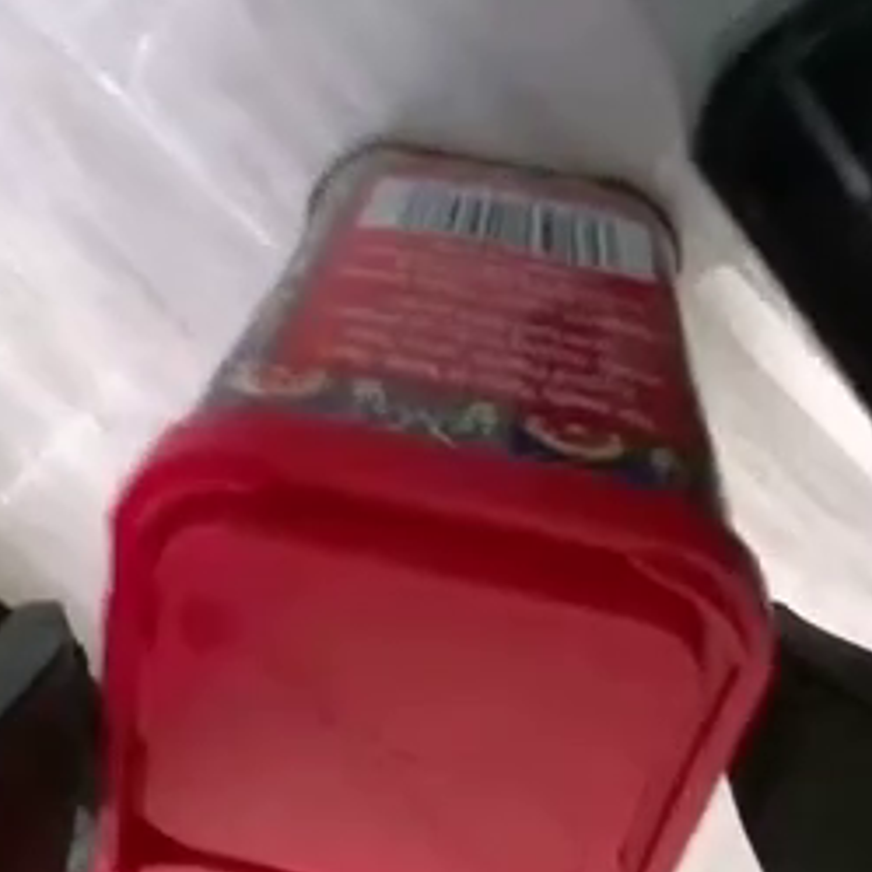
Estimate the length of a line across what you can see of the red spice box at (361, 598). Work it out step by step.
Physical span ≈ 4.8 cm
Opposite edges: (111, 557), (770, 667)
Span in pixels = √((770 − 111)² + (667 − 557)²) = 668 px
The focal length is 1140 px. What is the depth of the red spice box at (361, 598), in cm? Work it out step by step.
Distance = focal length × physical span / span in pixels = 1140 × 4.8 / 668 = 8.2 cm
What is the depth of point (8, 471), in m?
0.196
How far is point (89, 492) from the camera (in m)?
0.195
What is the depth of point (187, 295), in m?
0.172
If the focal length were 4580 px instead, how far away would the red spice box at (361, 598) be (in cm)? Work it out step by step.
Distance = focal length × physical span / span in pixels = 4580 × 4.8 / 668 = 32.9 cm
